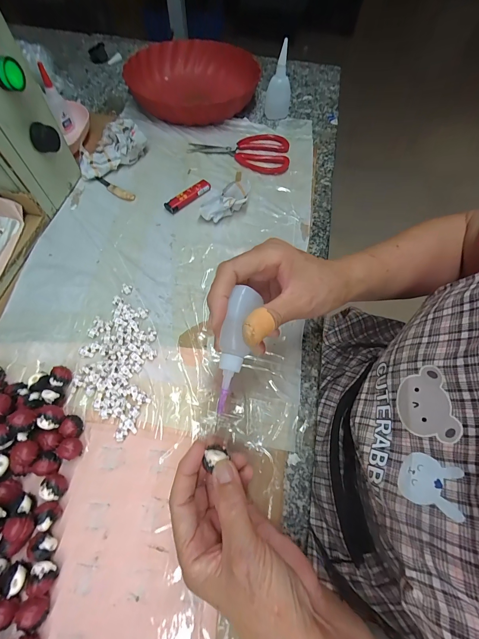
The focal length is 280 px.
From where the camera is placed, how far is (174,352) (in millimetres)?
312

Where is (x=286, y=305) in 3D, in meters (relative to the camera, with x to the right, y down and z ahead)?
(0.034, -0.010, 0.208)

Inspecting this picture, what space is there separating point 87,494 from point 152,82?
72.7 cm

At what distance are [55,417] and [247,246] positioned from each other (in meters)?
0.29

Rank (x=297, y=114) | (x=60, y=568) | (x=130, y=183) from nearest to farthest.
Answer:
(x=60, y=568)
(x=130, y=183)
(x=297, y=114)

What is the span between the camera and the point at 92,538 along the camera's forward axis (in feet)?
0.78

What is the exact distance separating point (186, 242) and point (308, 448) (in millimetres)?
289

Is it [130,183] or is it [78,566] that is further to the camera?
[130,183]

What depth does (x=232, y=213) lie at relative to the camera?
39.9 centimetres

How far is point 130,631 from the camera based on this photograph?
0.21 metres

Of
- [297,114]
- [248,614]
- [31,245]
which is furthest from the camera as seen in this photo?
[297,114]

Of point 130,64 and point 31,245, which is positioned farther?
point 130,64

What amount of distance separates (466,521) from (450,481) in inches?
0.83

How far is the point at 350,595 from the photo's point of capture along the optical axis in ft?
0.93

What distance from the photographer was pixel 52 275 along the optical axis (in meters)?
0.35

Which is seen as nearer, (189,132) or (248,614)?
(248,614)

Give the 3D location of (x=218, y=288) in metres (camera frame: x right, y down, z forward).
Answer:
(-0.015, -0.022, 0.201)

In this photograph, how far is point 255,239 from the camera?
15.28 inches

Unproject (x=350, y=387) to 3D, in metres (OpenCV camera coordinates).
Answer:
(0.144, 0.088, 0.367)

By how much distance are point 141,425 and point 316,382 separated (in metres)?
0.19

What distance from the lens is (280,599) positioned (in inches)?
6.43

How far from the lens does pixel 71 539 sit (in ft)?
0.77

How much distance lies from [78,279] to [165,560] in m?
0.31
